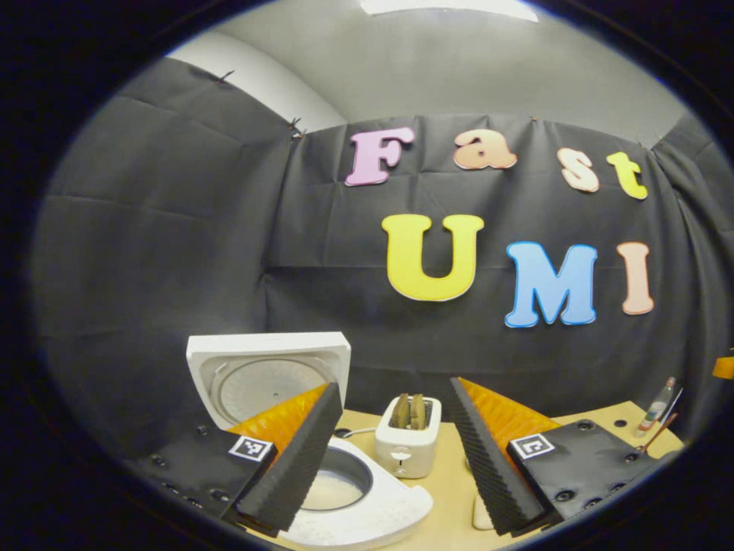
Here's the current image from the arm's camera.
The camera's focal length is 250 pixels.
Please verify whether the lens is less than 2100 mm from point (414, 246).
yes
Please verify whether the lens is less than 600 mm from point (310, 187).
no
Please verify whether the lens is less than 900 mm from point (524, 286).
yes
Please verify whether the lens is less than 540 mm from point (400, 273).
no
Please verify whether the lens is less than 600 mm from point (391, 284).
no
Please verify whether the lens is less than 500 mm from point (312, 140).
no
